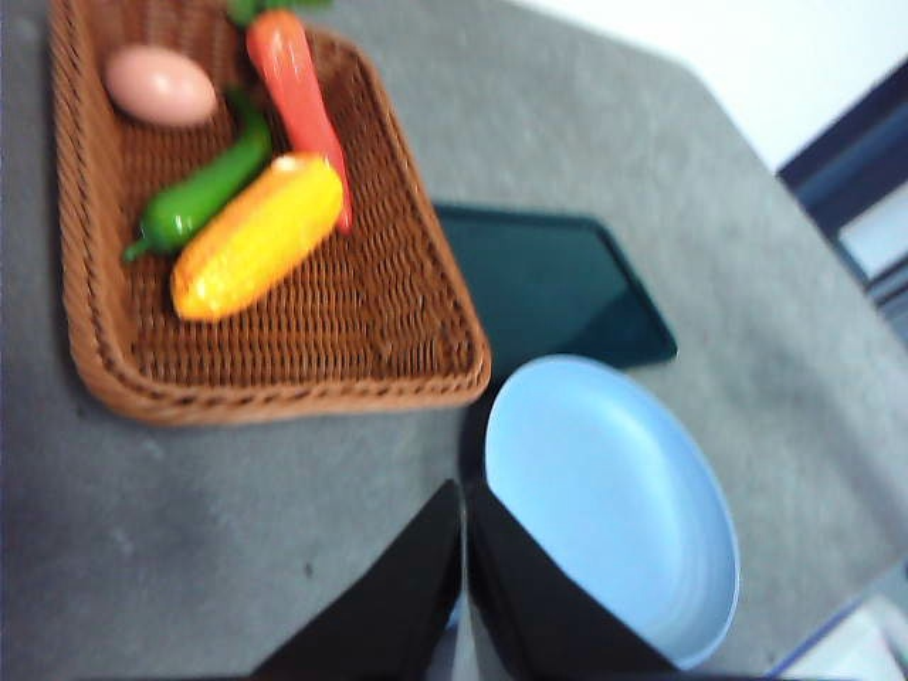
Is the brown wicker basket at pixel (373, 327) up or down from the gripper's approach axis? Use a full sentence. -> For pointing at the brown wicker basket at pixel (373, 327), the required vertical shift in the gripper's frame is down.
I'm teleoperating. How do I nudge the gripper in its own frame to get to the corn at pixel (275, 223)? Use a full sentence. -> Your fingertips get to the corn at pixel (275, 223) if you move the hand 10.0 cm left, 1.0 cm up and 23.4 cm forward.
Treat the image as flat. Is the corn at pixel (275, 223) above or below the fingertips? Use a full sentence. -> The corn at pixel (275, 223) appears above the fingertips in the image.
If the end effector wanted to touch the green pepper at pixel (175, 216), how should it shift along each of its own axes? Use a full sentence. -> To land the fingertips on the green pepper at pixel (175, 216), translate the gripper 14.8 cm left, 1.6 cm up and 22.4 cm forward.
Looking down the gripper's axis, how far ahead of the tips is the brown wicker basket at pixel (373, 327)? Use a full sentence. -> Along the tool axis, the brown wicker basket at pixel (373, 327) sits beyond the tool tip by 26.7 cm.
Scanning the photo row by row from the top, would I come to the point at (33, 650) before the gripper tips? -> No.
